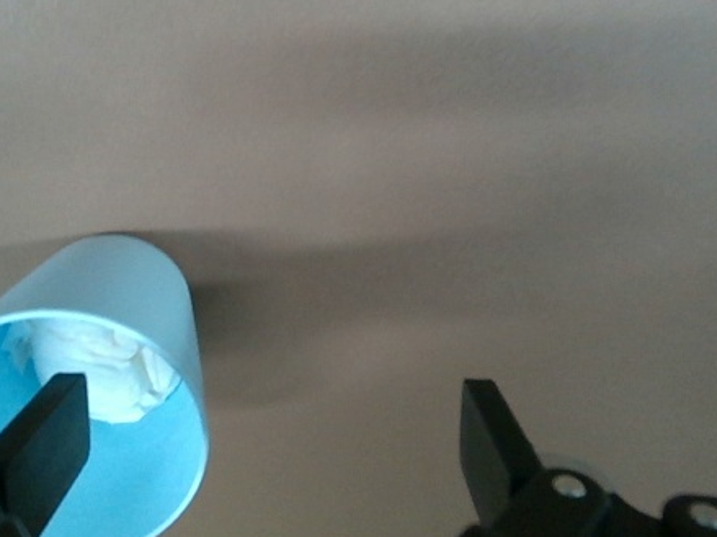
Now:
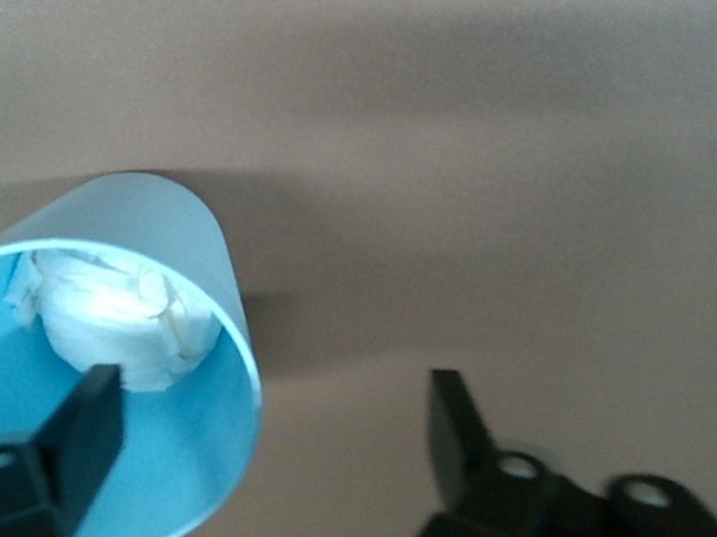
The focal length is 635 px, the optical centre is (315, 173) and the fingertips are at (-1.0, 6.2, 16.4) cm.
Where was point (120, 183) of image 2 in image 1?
[98, 247]
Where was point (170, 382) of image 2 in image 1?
[141, 414]
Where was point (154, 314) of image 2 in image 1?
[127, 357]
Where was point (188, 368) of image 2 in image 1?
[156, 402]
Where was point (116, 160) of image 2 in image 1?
[96, 221]
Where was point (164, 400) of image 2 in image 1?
[135, 429]
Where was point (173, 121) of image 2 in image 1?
[152, 169]
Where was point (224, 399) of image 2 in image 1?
[184, 426]
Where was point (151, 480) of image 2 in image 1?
[121, 495]
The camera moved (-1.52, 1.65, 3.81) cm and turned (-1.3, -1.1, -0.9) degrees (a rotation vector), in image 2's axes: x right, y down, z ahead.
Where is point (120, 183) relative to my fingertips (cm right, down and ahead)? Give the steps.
In image 1: (98, 247)
Lens distortion: small
Without the rotation = (98, 247) rotated by (1.3, 1.1, 0.9) degrees = (111, 229)
Shift in y = 229 - 183 = 46 px
Pixels from centre = 229 - 173 = 56 px
Depth = (focal length * move down - pixels from centre * move ahead) / shift = (635 * 1.65 - 56 * 3.81) / 46 = (1047.75 - 213.36) / 46 = 834.39 / 46 = 18.1 cm
Right of the camera = (x - centre x) * depth / focal length = (120 - 315) * 18.1 / 635 = -5.6 cm
Down from the camera = (y - centre y) * depth / focal length = (183 - 173) * 18.1 / 635 = 0.3 cm
Offset = (right, down, depth) - fingertips = (-5.6, 0.3, 18.1) - (-1.0, 6.2, 16.4) = (-4.6, -5.9, 1.7) cm
Between the fingers? no
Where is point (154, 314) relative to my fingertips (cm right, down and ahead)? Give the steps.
In image 1: (127, 357)
Lens distortion: small
Without the rotation = (127, 357) rotated by (1.3, 1.1, 0.9) degrees = (139, 338)
Shift in y = 338 - 314 = 24 px
Pixels from centre = 338 - 173 = 165 px
Depth = (focal length * move down - pixels from centre * move ahead) / shift = (635 * 1.65 - 165 * 3.81) / 24 = (1047.75 - 628.65) / 24 = 419.1 / 24 = 17.5 cm
Right of the camera = (x - centre x) * depth / focal length = (154 - 315) * 17.5 / 635 = -4.4 cm
Down from the camera = (y - centre y) * depth / focal length = (314 - 173) * 17.5 / 635 = 3.9 cm
Offset = (right, down, depth) - fingertips = (-4.4, 3.9, 17.5) - (-1.0, 6.2, 16.4) = (-3.4, -2.3, 1.1) cm
Between the fingers? no
